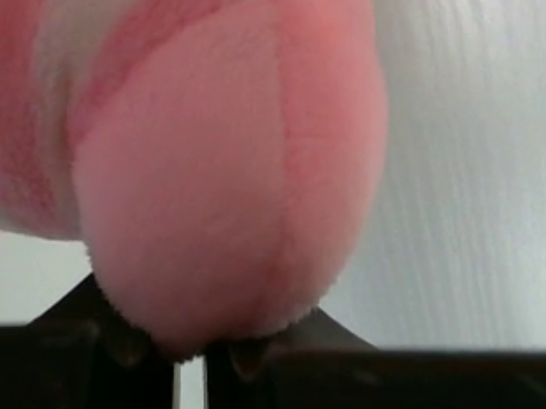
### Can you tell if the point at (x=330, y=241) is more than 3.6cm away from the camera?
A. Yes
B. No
A. Yes

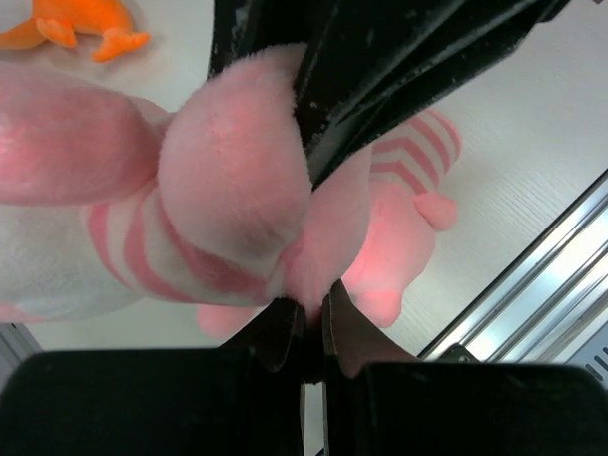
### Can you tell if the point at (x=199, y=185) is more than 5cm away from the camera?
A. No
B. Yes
B. Yes

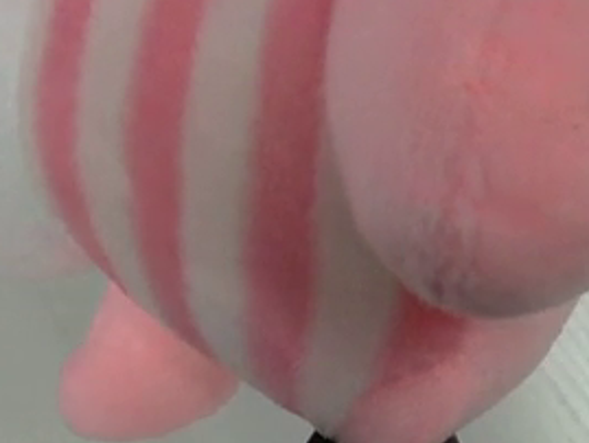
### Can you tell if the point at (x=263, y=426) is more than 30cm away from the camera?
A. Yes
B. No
A. Yes

